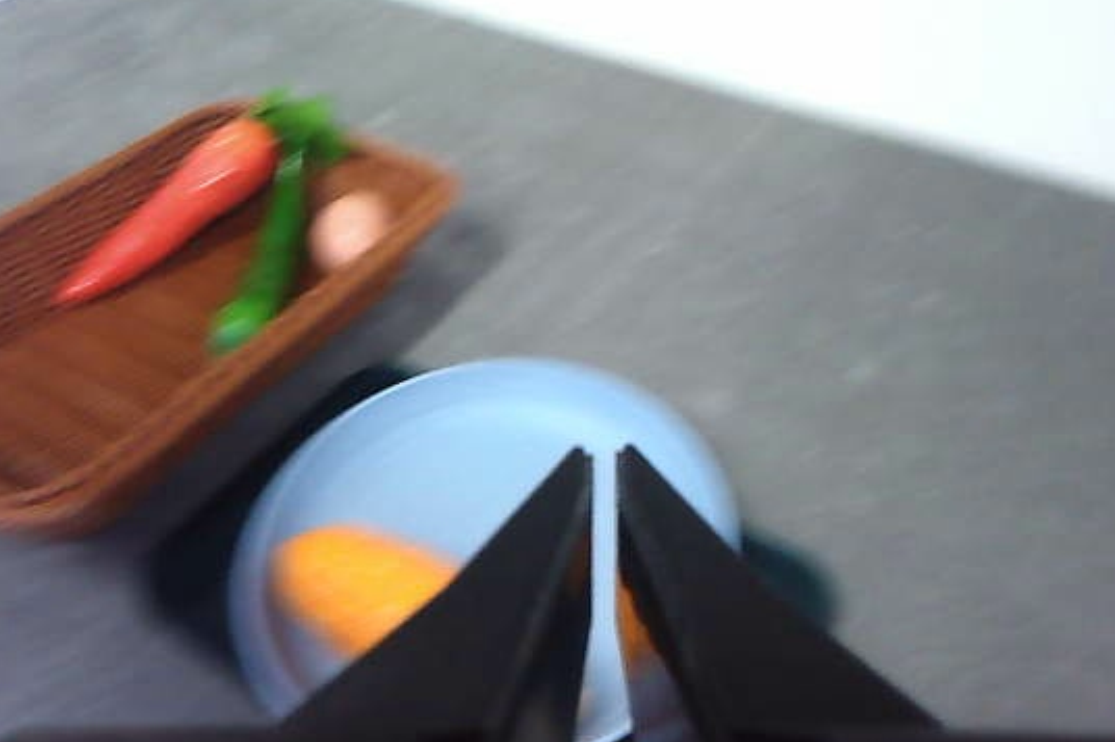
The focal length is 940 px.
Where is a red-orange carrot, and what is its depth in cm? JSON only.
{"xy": [234, 159], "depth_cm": 57.0}
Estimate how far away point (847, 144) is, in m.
0.753
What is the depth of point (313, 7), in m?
0.914
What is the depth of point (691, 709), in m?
0.071
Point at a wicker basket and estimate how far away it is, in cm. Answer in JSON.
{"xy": [57, 412], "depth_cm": 46.5}
